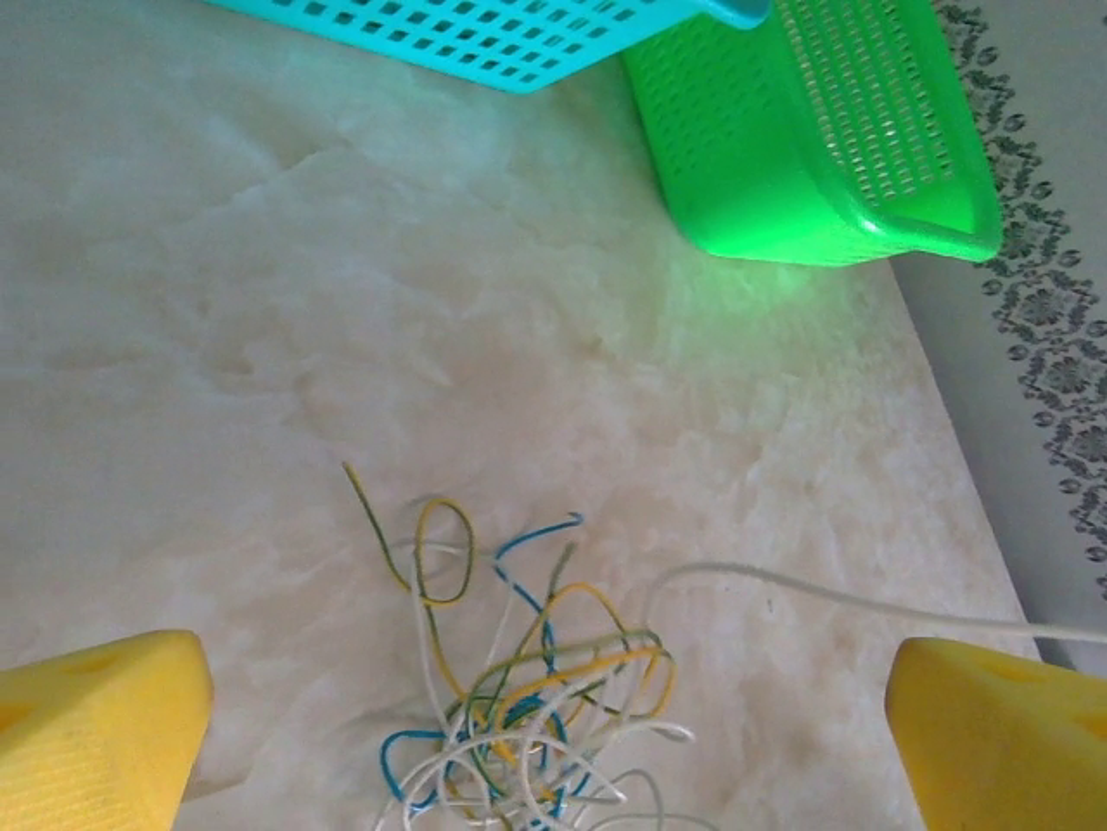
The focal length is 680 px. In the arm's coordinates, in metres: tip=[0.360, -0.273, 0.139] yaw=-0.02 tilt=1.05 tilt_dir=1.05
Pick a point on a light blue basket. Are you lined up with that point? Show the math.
Light blue basket: pixel (505, 44)
Spot straight below the gripper: (250, 688)
Error right in the image ≈ 0.039 m
Error up in the image ≈ 0.231 m
Image right, in the arm's axes = (cos(yaw), sin(yaw)) = (cos(-0.02), sin(-0.02)) = (1.000, -0.020)
Image up, in the arm's axes = (-sin(yaw), cos(yaw)) = (0.020, 1.000)
Move = error right × image right + error up × image up = 0.039 × (1.000, -0.020) + 0.231 × (0.020, 1.000) = (0.044, 0.230) m
Target = tip + move = (0.360, -0.273) + (0.044, 0.230) = (0.404, -0.043) m
Length of the move = √(0.044² + 0.230²) = 0.234 m
Lined up (within 0.02 m)? 0.234 ≥ 0.02, so no
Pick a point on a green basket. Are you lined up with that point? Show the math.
Green basket: pixel (817, 142)
Spot straight below the gripper: (250, 688)
Error right in the image ≈ 0.150 m
Error up in the image ≈ 0.206 m
Image right, in the arm's axes = (cos(yaw), sin(yaw)) = (cos(-0.02), sin(-0.02)) = (1.000, -0.020)
Image up, in the arm's axes = (-sin(yaw), cos(yaw)) = (0.020, 1.000)
Move = error right × image right + error up × image up = 0.150 × (1.000, -0.020) + 0.206 × (0.020, 1.000) = (0.154, 0.203) m
Target = tip + move = (0.360, -0.273) + (0.154, 0.203) = (0.514, -0.070) m
Length of the move = √(0.154² + 0.203²) = 0.255 m
Lined up (within 0.02 m)? 0.255 ≥ 0.02, so no
